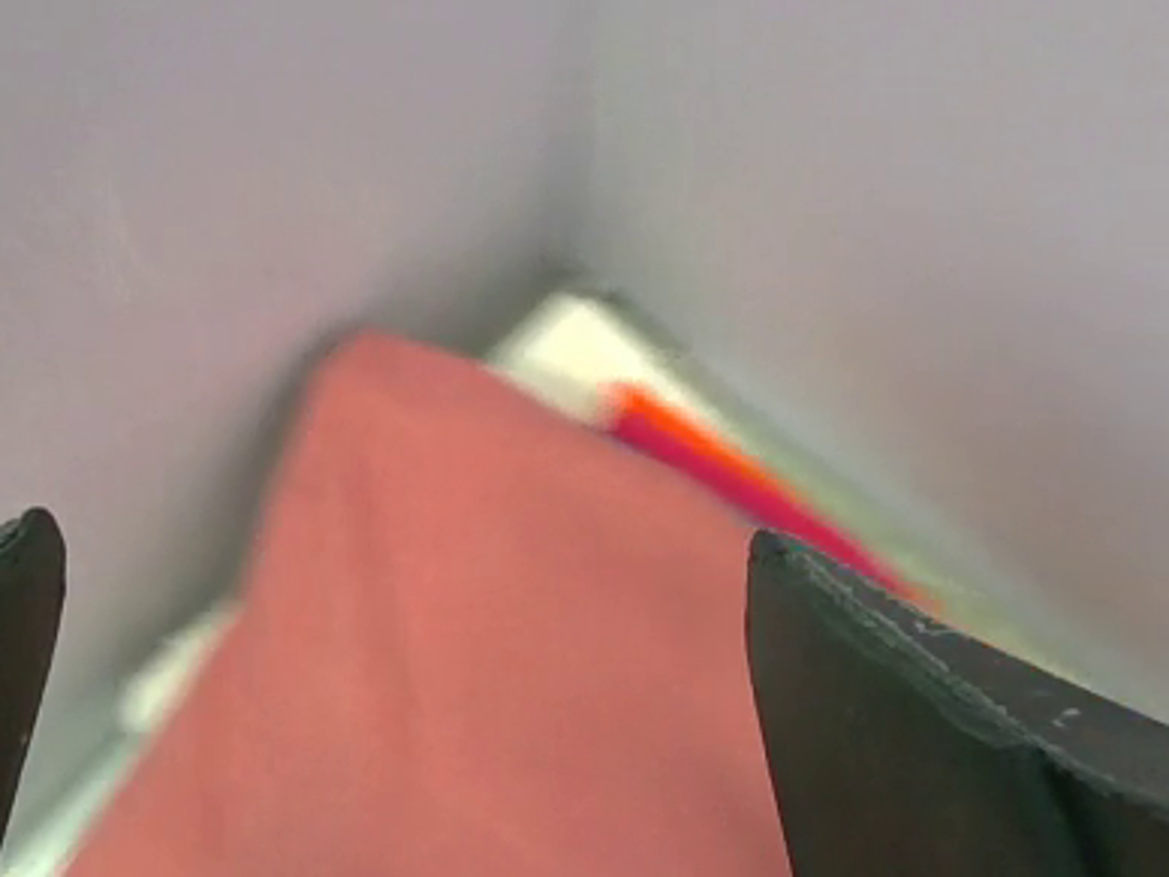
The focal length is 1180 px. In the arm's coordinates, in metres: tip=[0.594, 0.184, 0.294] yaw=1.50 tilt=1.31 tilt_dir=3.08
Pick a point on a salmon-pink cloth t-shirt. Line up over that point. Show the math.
Salmon-pink cloth t-shirt: at (441, 860)
Spot straight below the gripper: (443, 760)
Offset right in the picture ~ 0.000 m
Offset up in the picture ~ -0.025 m
Picture right, in the arm's axes = (cos(yaw), sin(yaw)) = (cos(1.50), sin(1.50)) = (0.071, 0.997)
Picture up, in the arm's axes = (-sin(yaw), cos(yaw)) = (-0.997, 0.071)
Move = offset right * picture right + offset up * picture up = 0.000 * (0.071, 0.997) + (-0.025) * (-0.997, 0.071) = (0.025, -0.002) m
New position = tip + move = (0.594, 0.184) + (0.025, -0.002) = (0.619, 0.182) m
Distance to move = sqrt(0.025**2 + (-0.002)**2) = 0.025 m
Lined up before the move (within 0.02 m)? 0.025 >= 0.02, so no
